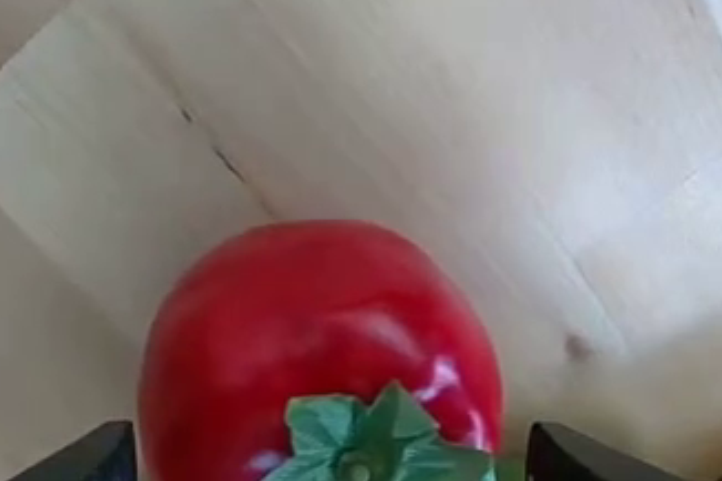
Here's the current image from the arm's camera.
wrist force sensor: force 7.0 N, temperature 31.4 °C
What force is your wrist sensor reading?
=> My wrist sensor is reading a force of 7.0 N.
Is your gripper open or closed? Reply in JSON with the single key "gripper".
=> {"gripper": "open"}
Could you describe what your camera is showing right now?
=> A shiny red tomato-like object with a green leafy top sits between two dark gripper fingers, over a pale wooden surface.
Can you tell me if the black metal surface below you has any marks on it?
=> The surface is pale wood rather than black metal, and it does have a few dark marks.
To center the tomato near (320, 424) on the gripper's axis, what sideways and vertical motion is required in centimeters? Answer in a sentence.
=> Go 0.4 cm left and 0.6 cm up.
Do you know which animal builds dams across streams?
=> Beavers build dams across streams.
